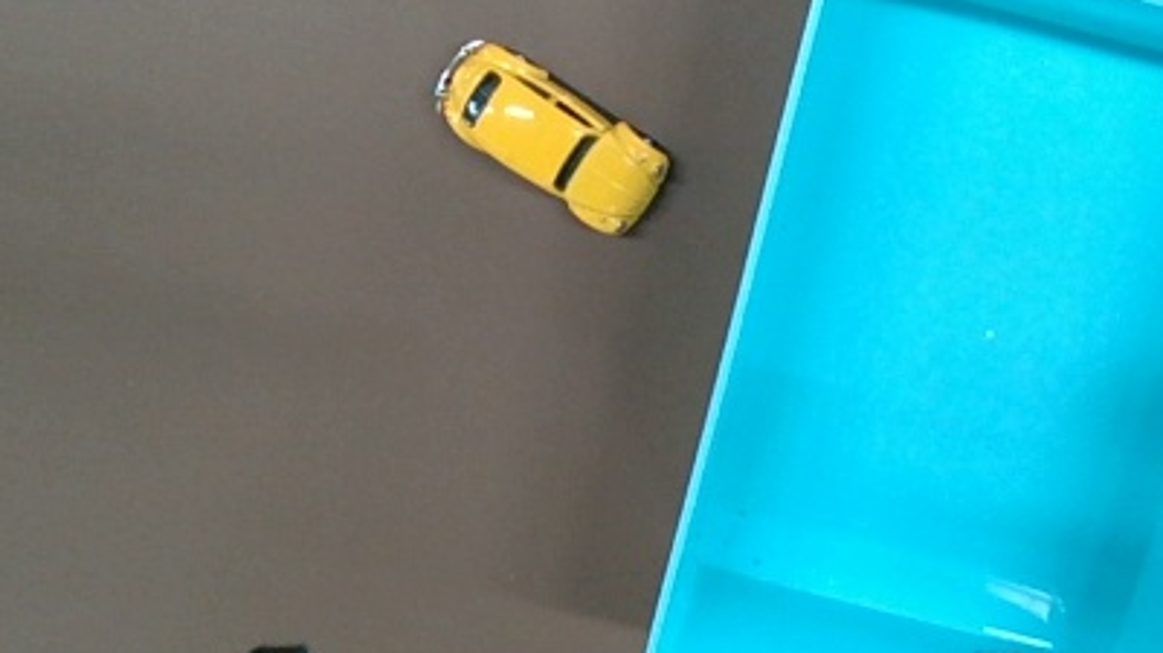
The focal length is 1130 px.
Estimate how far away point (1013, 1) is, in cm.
47.7
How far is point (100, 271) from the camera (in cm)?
55.5
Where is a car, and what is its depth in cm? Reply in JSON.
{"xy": [552, 140], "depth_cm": 50.1}
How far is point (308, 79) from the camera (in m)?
0.533
